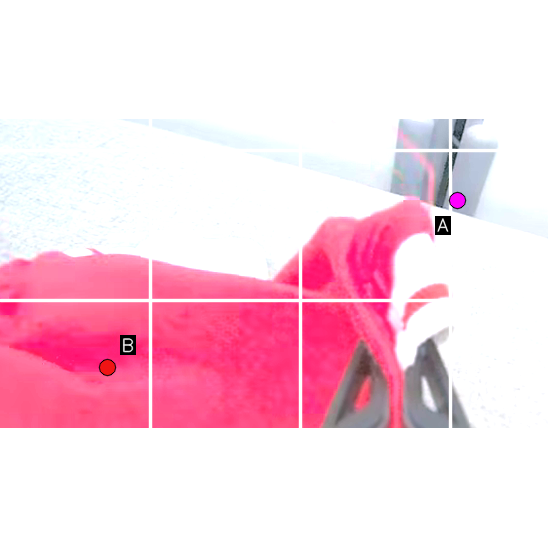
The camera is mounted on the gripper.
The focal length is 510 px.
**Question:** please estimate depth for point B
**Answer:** 20.8 cm

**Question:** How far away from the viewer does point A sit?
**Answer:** 57.5 cm

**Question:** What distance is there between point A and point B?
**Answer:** 47.6 cm

